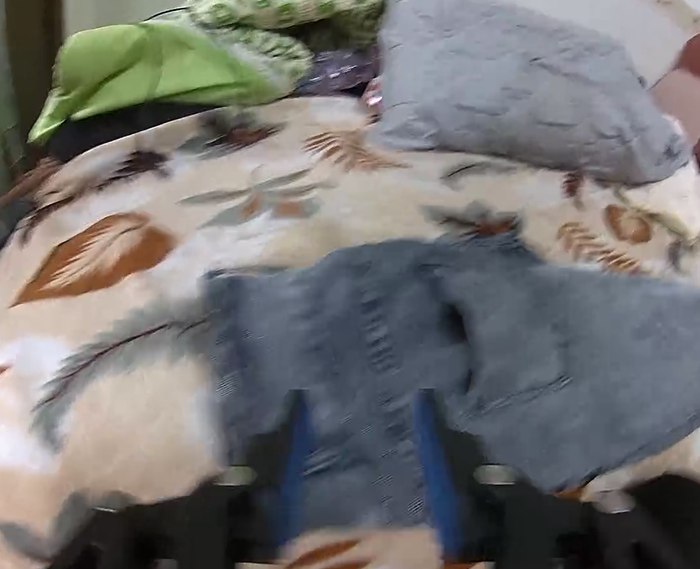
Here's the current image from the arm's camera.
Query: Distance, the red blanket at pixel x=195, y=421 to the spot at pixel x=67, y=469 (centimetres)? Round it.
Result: red blanket not visible
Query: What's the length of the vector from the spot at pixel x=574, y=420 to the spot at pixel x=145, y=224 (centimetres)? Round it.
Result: 41 centimetres
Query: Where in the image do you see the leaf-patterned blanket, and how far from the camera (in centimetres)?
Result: x=115, y=371, 24 centimetres
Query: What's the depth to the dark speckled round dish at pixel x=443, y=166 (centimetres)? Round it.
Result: not in view
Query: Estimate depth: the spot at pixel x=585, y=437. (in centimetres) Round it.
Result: 22 centimetres
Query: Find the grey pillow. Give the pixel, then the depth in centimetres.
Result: x=517, y=80, 58 centimetres
